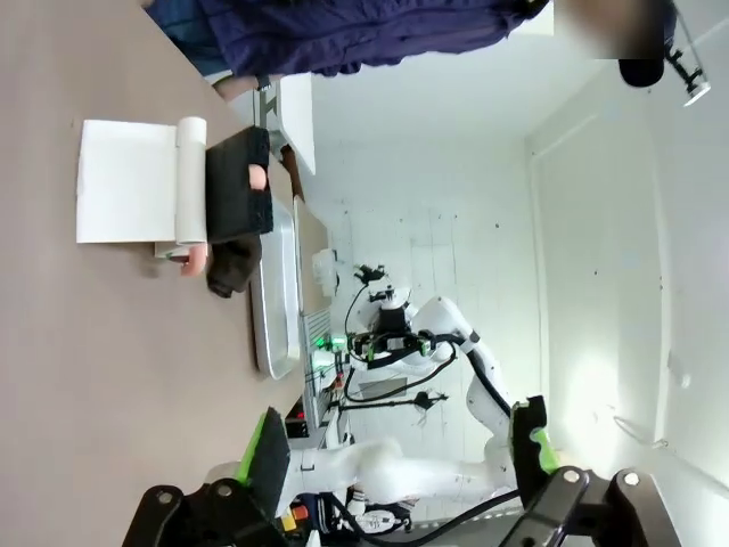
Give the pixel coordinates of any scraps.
not found

